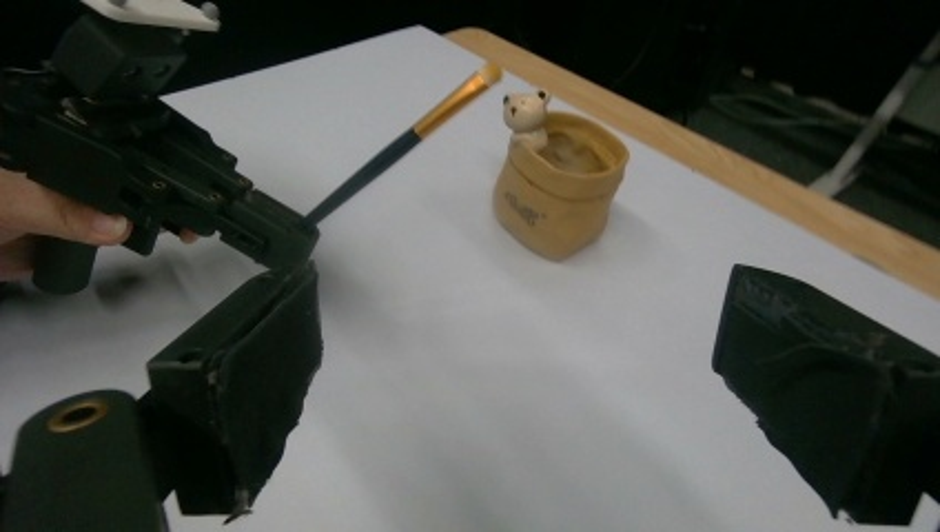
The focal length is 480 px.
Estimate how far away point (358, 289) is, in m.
0.318
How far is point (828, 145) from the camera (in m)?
1.634
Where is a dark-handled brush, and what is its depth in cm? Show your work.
Pixel: (402, 140)
Opposite edges: (304, 222), (498, 67)
Apparent span = sqrt((498 - 304)**2 + (222 - 67)**2) = 248 px
Physical span ~ 11.5 cm
Depth = focal length * physical span / apparent span = 480 * 11.5 / 248 = 22.3 cm
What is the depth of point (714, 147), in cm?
50.0
